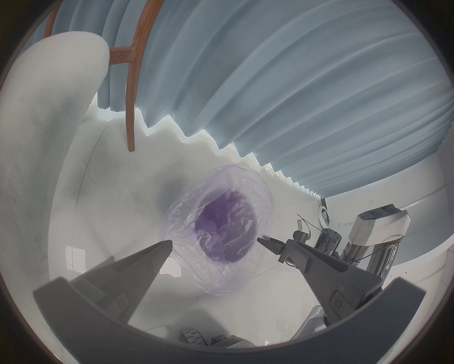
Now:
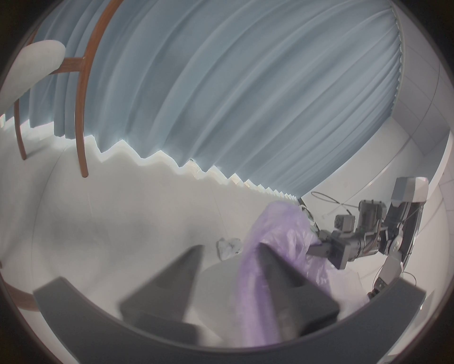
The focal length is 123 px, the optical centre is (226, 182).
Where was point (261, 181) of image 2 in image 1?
[291, 174]
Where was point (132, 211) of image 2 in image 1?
[173, 187]
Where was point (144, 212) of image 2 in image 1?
[182, 188]
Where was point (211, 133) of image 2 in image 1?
[256, 122]
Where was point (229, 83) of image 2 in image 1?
[287, 81]
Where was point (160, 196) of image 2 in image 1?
[198, 175]
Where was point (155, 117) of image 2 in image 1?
[205, 102]
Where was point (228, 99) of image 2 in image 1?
[282, 98]
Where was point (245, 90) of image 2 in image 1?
[301, 89]
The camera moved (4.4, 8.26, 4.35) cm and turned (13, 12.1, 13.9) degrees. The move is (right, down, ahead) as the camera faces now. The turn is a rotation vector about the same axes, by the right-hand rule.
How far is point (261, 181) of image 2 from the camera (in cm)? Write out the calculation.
Match in image 1: (291, 174)
Lens distortion: too large to triangulate
Depth ~ 121.6 cm
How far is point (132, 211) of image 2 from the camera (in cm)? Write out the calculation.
Match in image 1: (173, 187)
Lens distortion: too large to triangulate
Depth ~ 37.5 cm
